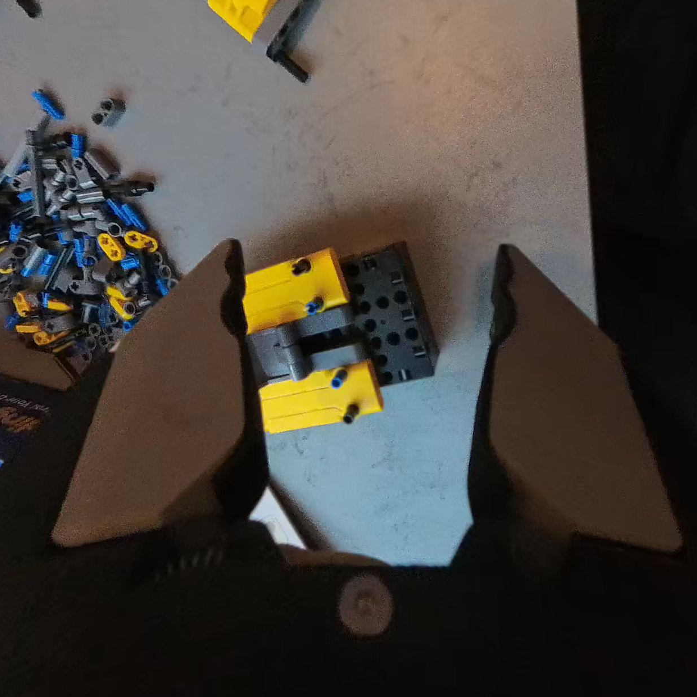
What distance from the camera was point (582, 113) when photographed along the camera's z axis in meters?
0.162

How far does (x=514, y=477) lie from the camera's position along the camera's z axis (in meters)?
0.069

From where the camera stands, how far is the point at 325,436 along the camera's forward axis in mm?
249

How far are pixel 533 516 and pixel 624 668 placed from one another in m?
0.021

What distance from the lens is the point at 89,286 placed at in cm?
24.7

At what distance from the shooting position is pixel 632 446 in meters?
0.072

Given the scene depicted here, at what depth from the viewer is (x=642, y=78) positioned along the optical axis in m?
0.218

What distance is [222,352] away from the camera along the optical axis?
0.301 feet

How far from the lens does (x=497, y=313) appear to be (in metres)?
0.103

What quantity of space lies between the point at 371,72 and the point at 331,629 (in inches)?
7.57

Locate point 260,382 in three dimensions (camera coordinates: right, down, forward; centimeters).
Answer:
(-3.7, 1.2, 20.3)

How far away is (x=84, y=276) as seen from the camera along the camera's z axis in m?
0.244

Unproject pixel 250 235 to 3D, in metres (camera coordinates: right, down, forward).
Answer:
(-0.047, -0.057, 0.220)

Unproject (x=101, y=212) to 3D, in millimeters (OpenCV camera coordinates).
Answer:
(-123, -70, 228)

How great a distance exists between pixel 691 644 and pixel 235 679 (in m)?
0.049
